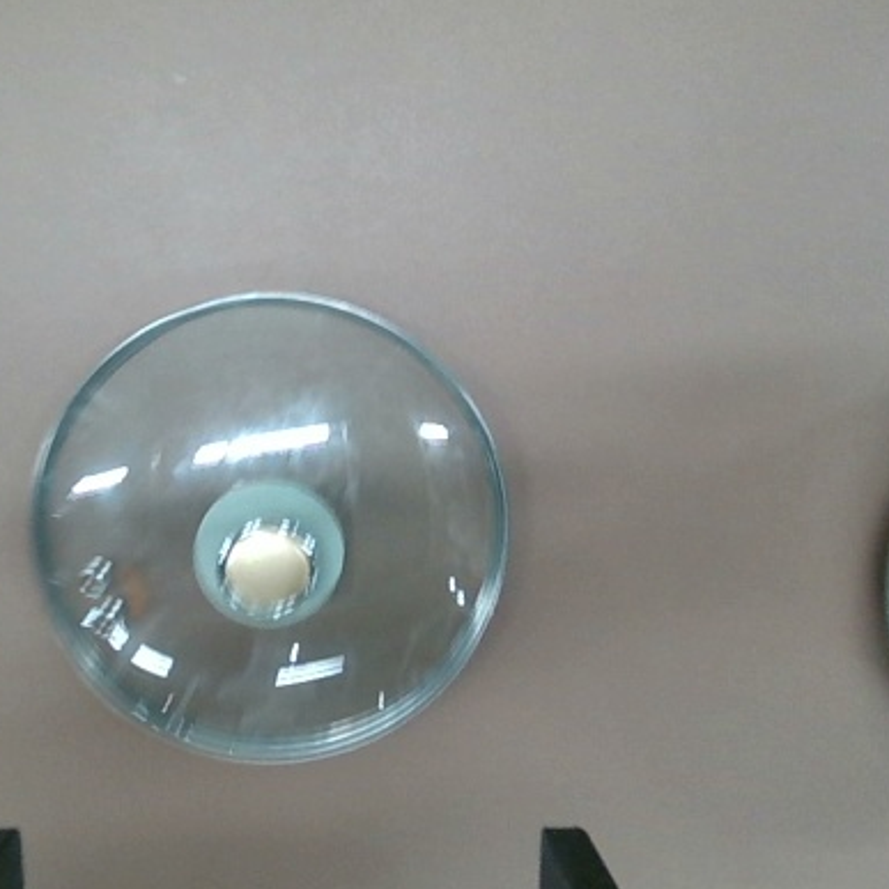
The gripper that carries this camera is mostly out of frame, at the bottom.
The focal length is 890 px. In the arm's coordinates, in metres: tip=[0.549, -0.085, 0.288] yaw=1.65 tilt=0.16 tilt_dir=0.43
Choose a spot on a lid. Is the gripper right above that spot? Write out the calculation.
Lid: pixel (272, 529)
Where the gripper would land: (286, 504)
Offset right in the image ≈ -0.008 m
Offset up in the image ≈ -0.010 m
Image right, in the arm's axes = (cos(yaw), sin(yaw)) = (cos(1.65), sin(1.65)) = (-0.079, 0.997)
Image up, in the arm's axes = (-sin(yaw), cos(yaw)) = (-0.997, -0.079)
Move = offset right · image right + offset up · image up = -0.008 · (-0.079, 0.997) + (-0.010) · (-0.997, -0.079) = (0.011, -0.007) m
Target = tip + move = (0.549, -0.085) + (0.011, -0.007) = (0.560, -0.092) m
Length of the move = √(0.011² + (-0.007)²) = 0.013 m
Lined up (within 0.02 m)? 0.013 < 0.02, so yes
